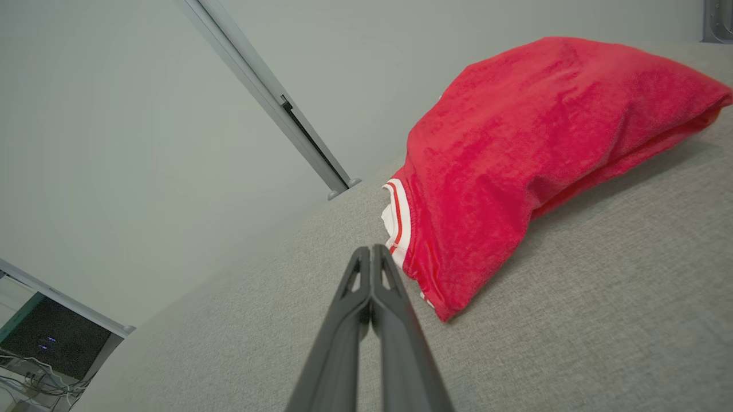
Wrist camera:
Operator: How far does the camera sit from point (196, 28)?
Robot: Point (196, 28) sits about 22.3 inches away.
Operator: What is the depth value of point (438, 240)?
Robot: Estimated at 7.4 inches.
Operator: At what distance from the camera does point (63, 314) appear?
Robot: Estimated at 55.7 inches.
Operator: I need the depth offset of point (81, 346) relative to point (484, 389), please.
Robot: That's about 50.6 inches.
Operator: Quick one: point (401, 42) nearer the lens than point (492, 118)? (Y/N)
Robot: N
Operator: how far is it point (484, 389) to point (438, 240)
Robot: It comes to 3.4 inches.
Operator: Measure how far point (81, 346) and point (401, 42) are from each other.
Robot: About 83.2 inches, straight-line.
